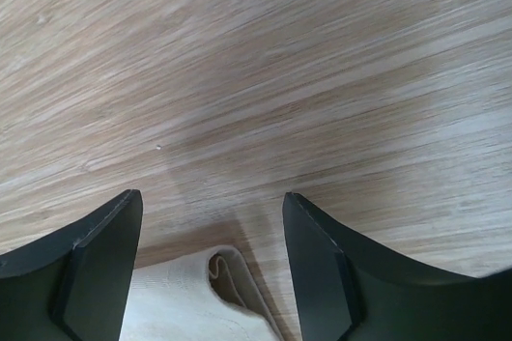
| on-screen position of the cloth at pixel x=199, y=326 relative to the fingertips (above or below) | below |
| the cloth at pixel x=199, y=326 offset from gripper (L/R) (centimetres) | 0.5 to the left |
